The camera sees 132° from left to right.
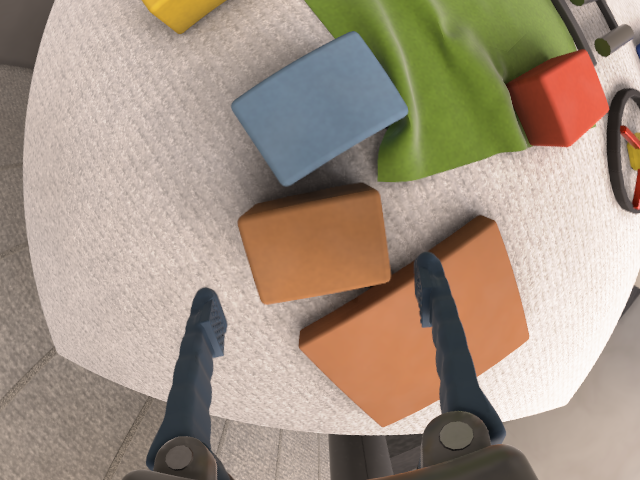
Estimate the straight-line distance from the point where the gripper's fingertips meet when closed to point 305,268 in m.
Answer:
0.025

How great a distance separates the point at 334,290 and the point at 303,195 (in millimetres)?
78

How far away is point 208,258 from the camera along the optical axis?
25.4 centimetres

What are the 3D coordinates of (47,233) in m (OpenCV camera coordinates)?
(-0.360, -0.009, 0.242)

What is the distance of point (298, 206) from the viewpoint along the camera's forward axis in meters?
0.182

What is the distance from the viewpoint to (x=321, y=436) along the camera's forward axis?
1.187 metres

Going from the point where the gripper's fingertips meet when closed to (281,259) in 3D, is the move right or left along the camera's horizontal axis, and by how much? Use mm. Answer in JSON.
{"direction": "left", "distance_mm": 24}

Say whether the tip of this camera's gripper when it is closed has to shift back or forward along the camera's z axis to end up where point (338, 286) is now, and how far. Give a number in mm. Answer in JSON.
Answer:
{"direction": "forward", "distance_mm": 24}

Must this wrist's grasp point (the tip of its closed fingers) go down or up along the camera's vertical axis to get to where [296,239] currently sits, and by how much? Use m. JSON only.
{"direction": "up", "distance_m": 0.034}

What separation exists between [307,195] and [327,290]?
0.074m

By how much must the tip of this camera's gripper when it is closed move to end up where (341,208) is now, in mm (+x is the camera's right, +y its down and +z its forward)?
(16, -54, 7)

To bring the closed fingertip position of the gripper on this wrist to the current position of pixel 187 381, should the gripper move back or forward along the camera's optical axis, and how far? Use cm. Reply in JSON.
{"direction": "back", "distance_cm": 8.0}

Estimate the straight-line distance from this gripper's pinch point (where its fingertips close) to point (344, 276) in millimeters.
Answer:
30

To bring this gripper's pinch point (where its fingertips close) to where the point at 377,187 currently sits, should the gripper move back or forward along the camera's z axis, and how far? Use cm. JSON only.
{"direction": "forward", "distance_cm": 6.3}

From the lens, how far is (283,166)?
0.172 metres

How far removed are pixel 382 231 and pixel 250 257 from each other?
0.093 m

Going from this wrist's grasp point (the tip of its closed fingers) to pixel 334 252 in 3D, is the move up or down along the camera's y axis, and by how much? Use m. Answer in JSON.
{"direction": "up", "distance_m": 0.025}

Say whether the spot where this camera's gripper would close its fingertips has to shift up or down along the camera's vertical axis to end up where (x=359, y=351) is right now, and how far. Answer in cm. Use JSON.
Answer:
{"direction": "down", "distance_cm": 7.4}

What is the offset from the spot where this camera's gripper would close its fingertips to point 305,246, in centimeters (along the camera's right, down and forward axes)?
(-0.7, -2.9, 1.5)

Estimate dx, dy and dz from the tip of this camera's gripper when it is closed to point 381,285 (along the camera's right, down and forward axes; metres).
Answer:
(0.060, 0.009, 0.080)
